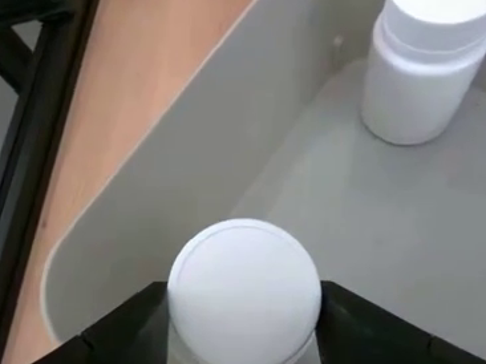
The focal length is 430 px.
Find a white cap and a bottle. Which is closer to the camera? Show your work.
White cap: pixel (244, 280), depth ~ 9.2 cm
Bottle: pixel (433, 29), depth ~ 13.1 cm
Depths: 9.2 < 13.1
Closer to the camera: white cap
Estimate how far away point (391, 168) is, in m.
0.19
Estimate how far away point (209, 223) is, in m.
0.18
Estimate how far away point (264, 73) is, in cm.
15.7
